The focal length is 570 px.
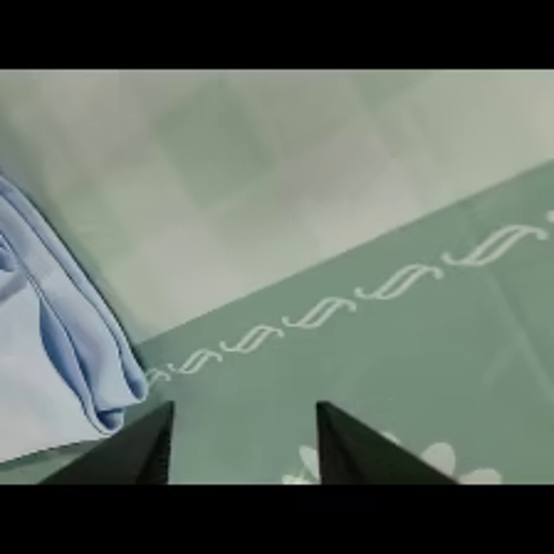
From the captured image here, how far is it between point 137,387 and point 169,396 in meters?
0.019

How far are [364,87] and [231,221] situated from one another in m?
0.078

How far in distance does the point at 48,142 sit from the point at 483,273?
0.654 ft

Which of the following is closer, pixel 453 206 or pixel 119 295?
pixel 453 206

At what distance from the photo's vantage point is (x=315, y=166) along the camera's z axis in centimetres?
21.8

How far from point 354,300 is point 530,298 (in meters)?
0.064

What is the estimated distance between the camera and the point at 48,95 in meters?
0.255

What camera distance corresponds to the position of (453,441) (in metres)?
0.239

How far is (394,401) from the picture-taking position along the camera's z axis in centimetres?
24.1

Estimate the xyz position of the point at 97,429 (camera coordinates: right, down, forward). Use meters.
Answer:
(-0.084, 0.071, 0.332)

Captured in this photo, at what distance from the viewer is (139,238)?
10.62 inches

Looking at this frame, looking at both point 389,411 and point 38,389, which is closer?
point 389,411

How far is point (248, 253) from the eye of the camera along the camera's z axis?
24.7 cm

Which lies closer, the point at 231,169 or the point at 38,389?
the point at 231,169

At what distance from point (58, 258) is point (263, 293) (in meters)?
0.116

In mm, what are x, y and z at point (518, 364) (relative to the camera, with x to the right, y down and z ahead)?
(106, 22, 216)

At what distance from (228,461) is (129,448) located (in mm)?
159

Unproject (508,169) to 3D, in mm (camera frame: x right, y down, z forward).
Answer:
(89, -46, 190)

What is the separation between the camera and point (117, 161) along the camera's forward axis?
25.7 cm

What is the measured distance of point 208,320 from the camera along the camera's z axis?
0.890ft

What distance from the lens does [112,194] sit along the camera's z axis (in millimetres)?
265
